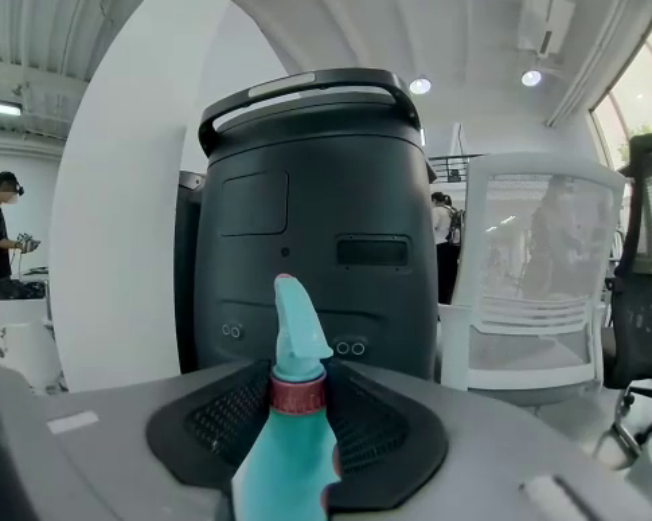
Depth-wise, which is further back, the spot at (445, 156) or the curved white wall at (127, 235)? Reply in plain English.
Out of the spot at (445, 156) and the curved white wall at (127, 235), the one further from the camera is the spot at (445, 156).
